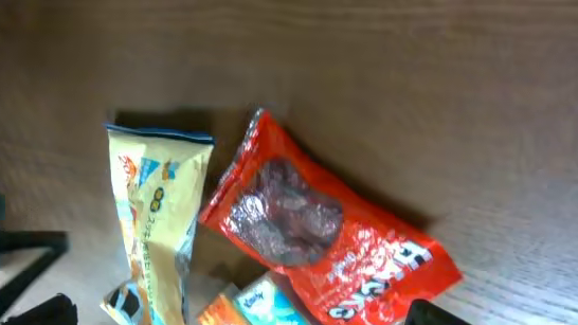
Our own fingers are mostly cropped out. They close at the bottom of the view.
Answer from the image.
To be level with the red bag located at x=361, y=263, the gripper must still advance 4.3 in.
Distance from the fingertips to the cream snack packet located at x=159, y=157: 8.7 in.
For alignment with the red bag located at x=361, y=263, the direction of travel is right.
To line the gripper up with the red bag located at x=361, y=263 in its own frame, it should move 3.1 in right and 2.5 in down.
